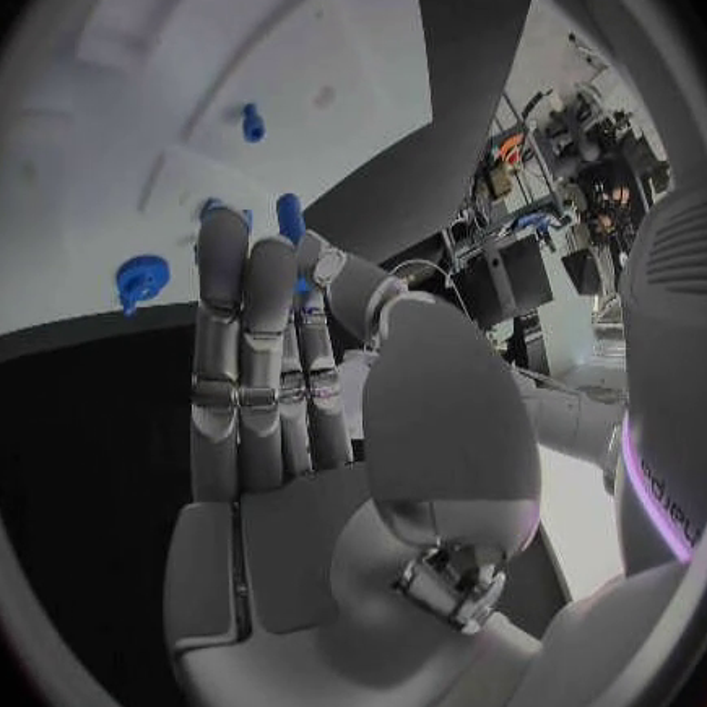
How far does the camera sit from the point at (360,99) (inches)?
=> 5.0 inches
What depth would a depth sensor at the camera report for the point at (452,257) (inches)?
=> 40.3 inches
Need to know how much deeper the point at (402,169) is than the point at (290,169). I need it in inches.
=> 3.0 inches
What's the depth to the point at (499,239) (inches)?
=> 38.1 inches
